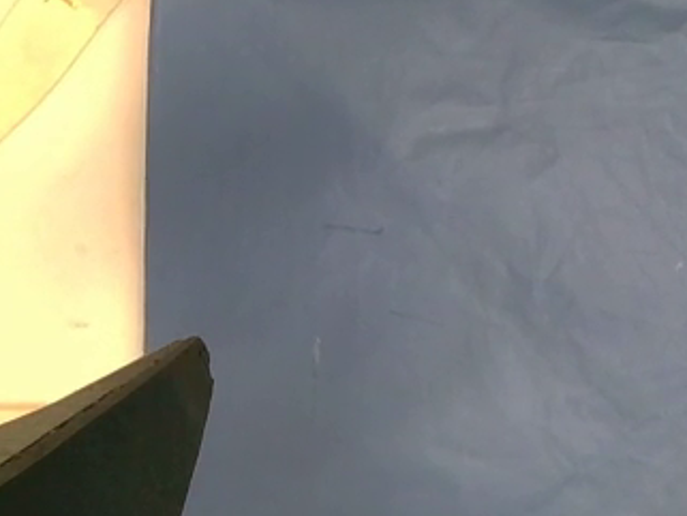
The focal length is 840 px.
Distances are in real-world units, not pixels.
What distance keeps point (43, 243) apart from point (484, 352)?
170 mm

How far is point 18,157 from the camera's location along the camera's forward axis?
12.69 inches

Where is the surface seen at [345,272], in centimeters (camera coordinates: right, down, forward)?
(0.0, 0.5, 30.9)

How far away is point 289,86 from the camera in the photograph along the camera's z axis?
0.978 feet

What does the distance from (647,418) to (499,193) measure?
10.5 centimetres

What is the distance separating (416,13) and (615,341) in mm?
139

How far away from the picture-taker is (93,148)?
1.041 ft

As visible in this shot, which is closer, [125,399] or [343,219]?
[125,399]

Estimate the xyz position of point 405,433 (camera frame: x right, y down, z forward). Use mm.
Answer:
(23, 67, 321)

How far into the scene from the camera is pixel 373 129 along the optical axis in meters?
0.297

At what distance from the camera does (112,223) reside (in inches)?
12.74

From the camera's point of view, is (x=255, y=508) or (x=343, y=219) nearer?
(x=343, y=219)

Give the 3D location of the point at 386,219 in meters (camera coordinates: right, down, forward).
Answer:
(0.015, -0.014, 0.303)

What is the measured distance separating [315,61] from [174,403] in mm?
185

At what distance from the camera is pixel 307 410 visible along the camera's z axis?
0.324 meters

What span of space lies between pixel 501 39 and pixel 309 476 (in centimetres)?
18.0

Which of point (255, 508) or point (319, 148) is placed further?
point (255, 508)

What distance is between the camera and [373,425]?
12.66 inches

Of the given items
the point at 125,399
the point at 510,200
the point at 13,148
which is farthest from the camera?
the point at 13,148

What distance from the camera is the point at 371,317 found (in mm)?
312

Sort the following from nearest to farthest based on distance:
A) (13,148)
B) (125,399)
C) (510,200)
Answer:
(125,399) < (510,200) < (13,148)

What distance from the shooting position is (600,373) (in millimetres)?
305

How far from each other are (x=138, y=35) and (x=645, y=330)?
8.35 inches
